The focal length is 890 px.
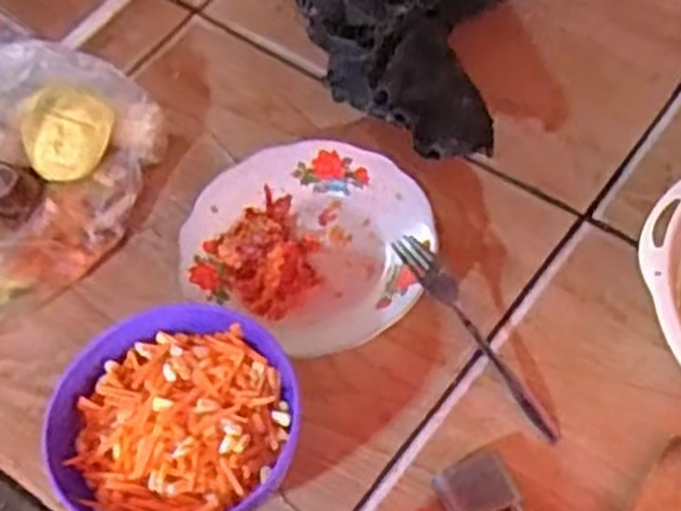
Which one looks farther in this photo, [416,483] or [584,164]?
[584,164]

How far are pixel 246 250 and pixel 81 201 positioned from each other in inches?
5.41

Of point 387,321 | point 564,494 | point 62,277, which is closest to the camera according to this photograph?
point 564,494

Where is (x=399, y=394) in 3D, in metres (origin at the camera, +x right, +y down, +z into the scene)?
(0.042, 0.098, 0.615)

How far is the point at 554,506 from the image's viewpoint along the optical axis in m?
0.543

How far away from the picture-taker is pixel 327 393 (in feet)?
2.041

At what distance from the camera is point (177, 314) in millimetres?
598

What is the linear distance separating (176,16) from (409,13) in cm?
25.2

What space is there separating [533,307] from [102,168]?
35.1cm

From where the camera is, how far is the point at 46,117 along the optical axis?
0.696 metres

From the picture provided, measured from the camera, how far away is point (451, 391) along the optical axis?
60.8cm

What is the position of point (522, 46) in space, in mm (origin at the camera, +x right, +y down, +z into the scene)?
(157, -176, 777)

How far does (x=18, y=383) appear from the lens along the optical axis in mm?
664

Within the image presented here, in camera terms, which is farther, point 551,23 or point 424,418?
point 551,23

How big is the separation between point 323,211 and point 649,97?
0.287 metres

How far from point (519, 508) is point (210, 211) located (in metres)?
0.318

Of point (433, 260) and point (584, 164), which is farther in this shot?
point (584, 164)

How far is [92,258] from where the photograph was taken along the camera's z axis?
0.701m

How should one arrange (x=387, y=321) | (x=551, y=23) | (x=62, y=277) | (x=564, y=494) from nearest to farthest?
(x=564, y=494) < (x=387, y=321) < (x=62, y=277) < (x=551, y=23)

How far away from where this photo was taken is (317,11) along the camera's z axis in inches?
26.82

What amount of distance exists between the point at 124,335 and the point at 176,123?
0.797 feet

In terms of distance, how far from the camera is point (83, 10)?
0.873 meters

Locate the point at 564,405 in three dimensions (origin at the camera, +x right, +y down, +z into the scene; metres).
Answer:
(0.153, 0.102, 0.588)
